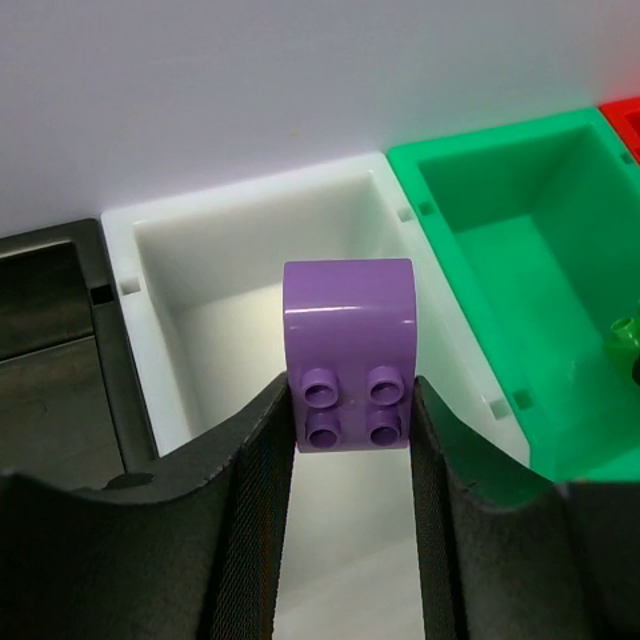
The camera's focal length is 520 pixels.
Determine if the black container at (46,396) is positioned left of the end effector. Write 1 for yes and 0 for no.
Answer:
1
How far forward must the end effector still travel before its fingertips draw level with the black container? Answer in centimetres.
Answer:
4.5 centimetres
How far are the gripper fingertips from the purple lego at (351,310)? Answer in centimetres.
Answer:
3.5 centimetres
